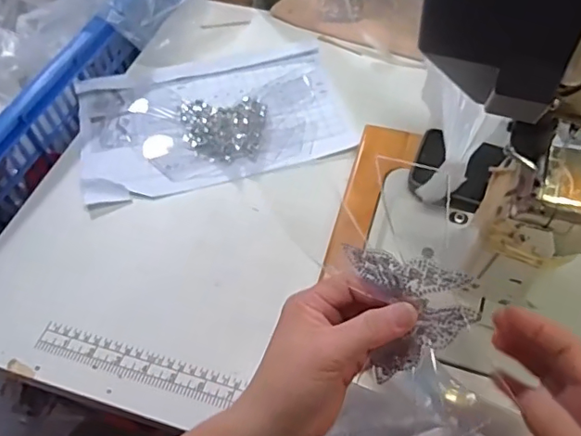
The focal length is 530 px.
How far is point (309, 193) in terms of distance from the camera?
544 millimetres

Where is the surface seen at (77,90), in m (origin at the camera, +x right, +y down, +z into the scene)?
(-0.245, -0.147, 0.632)

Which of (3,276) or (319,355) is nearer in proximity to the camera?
(319,355)

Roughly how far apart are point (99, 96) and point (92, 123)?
1.54 inches

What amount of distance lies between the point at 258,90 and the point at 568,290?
1.312 feet

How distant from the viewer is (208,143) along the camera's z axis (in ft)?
1.879

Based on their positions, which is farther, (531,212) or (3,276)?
(3,276)

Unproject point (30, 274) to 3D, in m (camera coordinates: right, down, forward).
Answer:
(-0.241, 0.052, 0.514)

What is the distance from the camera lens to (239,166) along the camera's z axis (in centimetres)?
57.3

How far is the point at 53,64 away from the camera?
23.35 inches

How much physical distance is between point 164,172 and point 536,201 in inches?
15.19

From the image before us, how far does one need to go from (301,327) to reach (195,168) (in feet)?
0.981

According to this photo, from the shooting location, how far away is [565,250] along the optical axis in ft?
1.152

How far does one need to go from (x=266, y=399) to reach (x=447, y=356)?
0.592 feet

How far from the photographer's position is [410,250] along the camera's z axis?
49.0 cm

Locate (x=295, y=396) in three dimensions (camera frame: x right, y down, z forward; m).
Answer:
(0.003, 0.101, 0.305)

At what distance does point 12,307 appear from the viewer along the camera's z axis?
497 mm

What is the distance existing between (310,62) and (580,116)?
46.3 centimetres

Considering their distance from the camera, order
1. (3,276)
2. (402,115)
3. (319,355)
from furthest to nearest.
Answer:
(402,115)
(3,276)
(319,355)

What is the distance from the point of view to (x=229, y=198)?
21.81 inches

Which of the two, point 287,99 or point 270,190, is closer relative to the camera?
point 270,190

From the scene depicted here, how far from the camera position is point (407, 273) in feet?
1.030

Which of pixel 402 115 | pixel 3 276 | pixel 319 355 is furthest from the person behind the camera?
pixel 402 115
